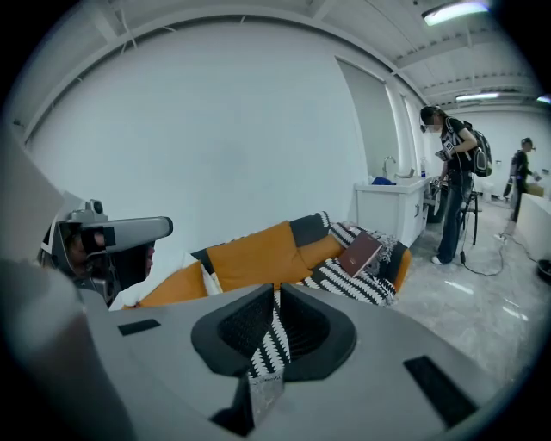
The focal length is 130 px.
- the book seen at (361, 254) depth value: 63cm
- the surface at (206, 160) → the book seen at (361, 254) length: 106cm
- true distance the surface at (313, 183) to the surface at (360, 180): 57cm
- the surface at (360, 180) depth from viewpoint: 113cm
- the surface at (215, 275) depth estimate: 72cm
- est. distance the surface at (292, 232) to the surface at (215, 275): 55cm
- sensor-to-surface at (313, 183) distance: 97cm
